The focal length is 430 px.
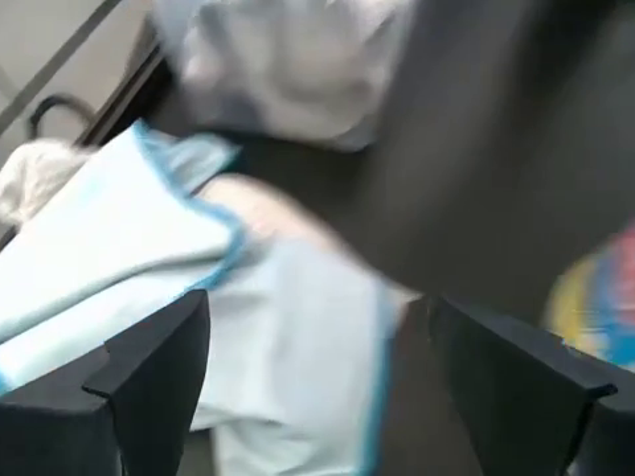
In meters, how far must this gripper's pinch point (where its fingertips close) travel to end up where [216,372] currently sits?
0.101

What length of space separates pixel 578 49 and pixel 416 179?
214 mm

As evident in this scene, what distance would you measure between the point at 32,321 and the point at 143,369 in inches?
5.61

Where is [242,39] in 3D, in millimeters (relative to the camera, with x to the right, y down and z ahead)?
(-44, -117, 251)

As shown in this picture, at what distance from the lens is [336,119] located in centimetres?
30.5

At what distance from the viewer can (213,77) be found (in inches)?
11.16

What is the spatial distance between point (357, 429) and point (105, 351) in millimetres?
187

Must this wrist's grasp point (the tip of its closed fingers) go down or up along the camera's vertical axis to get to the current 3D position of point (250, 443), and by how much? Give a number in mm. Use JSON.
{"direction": "down", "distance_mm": 79}

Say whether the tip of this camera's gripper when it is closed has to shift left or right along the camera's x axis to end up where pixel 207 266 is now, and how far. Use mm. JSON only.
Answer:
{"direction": "left", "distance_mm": 53}

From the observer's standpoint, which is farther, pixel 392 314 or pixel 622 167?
pixel 622 167

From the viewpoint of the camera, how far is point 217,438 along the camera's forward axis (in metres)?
0.204

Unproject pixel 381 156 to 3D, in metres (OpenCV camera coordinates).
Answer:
(0.049, -0.063, 0.337)

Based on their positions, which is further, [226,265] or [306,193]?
[306,193]

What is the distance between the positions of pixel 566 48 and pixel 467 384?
0.413 metres

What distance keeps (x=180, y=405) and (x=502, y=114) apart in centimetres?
35.6

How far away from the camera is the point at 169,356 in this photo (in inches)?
2.97

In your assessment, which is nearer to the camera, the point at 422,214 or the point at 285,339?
the point at 285,339

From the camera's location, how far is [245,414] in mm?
186

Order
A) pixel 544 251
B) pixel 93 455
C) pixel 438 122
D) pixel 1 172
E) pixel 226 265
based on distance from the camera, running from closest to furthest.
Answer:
pixel 93 455, pixel 226 265, pixel 1 172, pixel 544 251, pixel 438 122

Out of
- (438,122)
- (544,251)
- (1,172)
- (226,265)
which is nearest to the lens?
(226,265)

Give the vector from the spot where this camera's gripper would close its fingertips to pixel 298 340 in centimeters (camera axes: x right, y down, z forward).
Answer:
(-1.1, 3.0, 10.0)

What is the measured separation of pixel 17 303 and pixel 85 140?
7.35 inches

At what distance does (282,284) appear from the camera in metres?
0.217

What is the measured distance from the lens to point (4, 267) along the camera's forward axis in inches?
7.55

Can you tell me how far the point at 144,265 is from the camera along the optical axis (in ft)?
0.637

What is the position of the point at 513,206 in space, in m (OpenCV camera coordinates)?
(0.139, -0.022, 0.318)

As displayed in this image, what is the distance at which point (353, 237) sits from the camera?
0.992 feet
